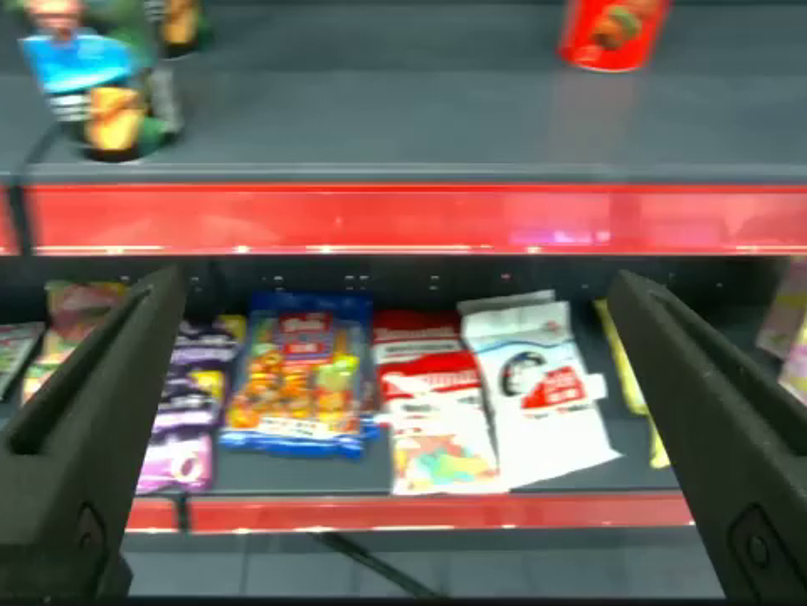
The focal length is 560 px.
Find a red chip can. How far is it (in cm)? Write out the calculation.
Location: (592, 49)
Edge pixels: (562, 36), (656, 36)
Size in pixels = 656 - 562 = 94 px
Real size: about 6.4 cm
Distance from the camera = focal length * real size / size in pixels = 560 * 6.4 / 94 = 38.1 cm
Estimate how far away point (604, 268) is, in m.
0.757
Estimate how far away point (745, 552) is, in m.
0.085
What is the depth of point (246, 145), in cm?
32.6
